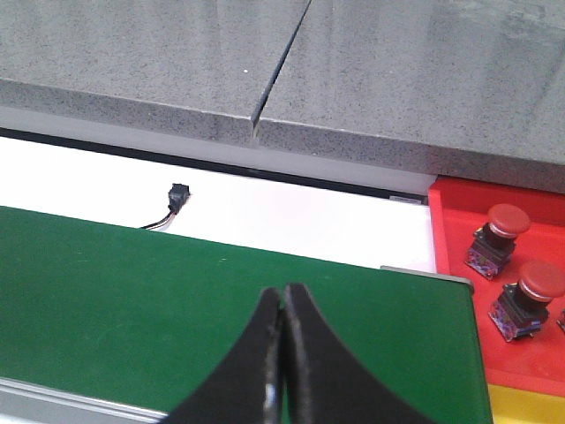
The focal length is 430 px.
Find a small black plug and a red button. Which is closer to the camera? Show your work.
Small black plug: pixel (179, 193), depth ≈ 51.4 cm
Red button: pixel (508, 218), depth ≈ 41.5 cm
Comparison: 41.5 < 51.4
Closer to the camera: red button
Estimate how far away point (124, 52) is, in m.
0.587
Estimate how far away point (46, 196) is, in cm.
51.9
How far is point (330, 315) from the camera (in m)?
0.338
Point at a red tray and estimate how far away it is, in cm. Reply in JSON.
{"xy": [526, 364], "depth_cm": 38.8}
